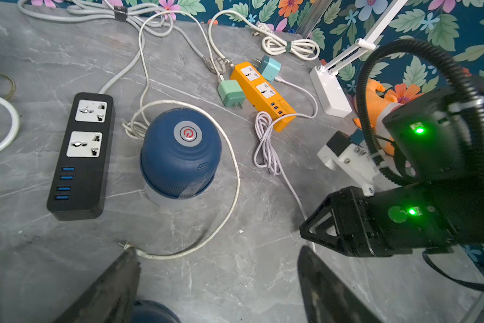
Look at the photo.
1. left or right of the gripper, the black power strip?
Left
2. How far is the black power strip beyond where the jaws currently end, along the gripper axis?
Around 151 mm
